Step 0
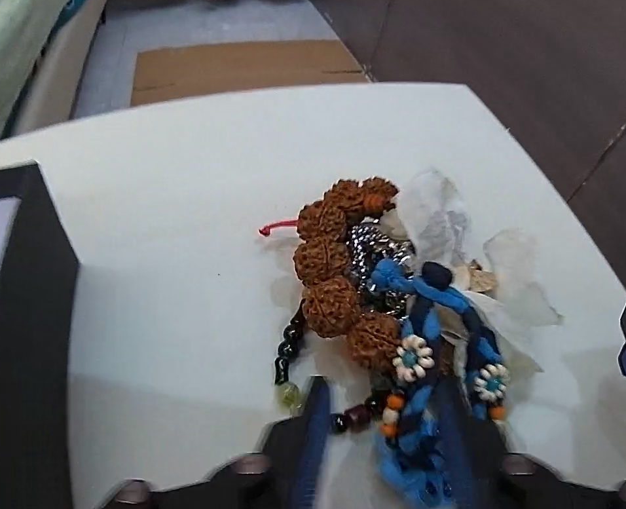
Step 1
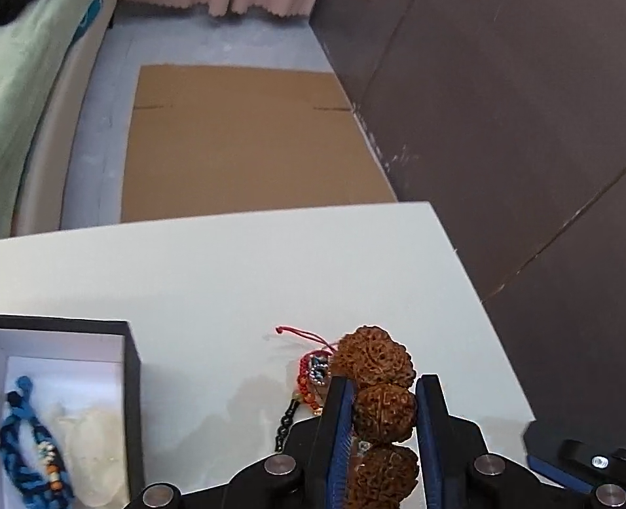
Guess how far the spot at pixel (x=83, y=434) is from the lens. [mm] About 190 mm.
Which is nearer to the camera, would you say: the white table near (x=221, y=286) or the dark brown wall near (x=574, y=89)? The white table.
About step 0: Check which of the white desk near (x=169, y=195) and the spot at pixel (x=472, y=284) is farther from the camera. The white desk near (x=169, y=195).
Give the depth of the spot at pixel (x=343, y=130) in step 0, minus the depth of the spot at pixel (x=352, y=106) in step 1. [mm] -1018 mm.
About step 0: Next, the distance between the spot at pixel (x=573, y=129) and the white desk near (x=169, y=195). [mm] About 614 mm.
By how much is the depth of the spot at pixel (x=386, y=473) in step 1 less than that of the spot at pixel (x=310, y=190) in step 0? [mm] 95 mm.
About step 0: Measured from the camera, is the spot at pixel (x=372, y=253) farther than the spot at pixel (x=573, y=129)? No.
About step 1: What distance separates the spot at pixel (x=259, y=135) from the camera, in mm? About 1062 mm.
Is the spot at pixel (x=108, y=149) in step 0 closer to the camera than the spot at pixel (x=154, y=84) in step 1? Yes.
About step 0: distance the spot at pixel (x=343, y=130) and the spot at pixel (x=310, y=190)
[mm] About 55 mm.
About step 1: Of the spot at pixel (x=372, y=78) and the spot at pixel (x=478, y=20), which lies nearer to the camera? The spot at pixel (x=478, y=20).
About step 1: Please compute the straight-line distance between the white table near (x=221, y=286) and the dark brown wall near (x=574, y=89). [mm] About 628 mm.
